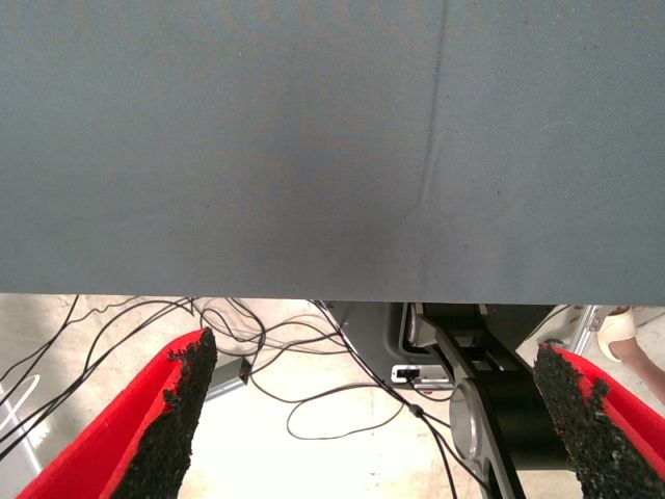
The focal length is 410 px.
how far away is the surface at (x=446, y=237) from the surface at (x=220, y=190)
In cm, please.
13.8 centimeters
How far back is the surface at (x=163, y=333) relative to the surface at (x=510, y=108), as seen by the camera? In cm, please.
106.2 centimeters
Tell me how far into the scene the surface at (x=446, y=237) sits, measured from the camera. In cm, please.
25.0 centimeters
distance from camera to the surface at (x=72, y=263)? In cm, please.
24.9 centimeters
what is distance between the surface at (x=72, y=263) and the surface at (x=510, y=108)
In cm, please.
27.3 centimeters
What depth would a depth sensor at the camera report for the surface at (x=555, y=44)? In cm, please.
20.2 centimeters
